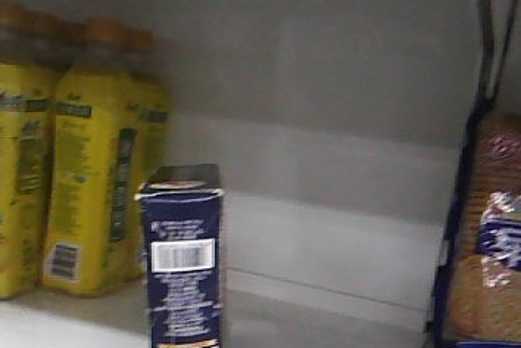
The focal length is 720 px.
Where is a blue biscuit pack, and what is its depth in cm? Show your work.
Location: (183, 198)
Opposite edges: (148, 290), (222, 290)
Apparent span = 222 − 148 = 74 px
Actual span ≈ 3.8 cm
Depth = focal length × actual span ÷ apparent span = 720 × 3.8 ÷ 74 = 37.0 cm
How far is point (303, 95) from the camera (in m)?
0.638
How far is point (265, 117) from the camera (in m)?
0.653
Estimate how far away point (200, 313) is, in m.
0.379
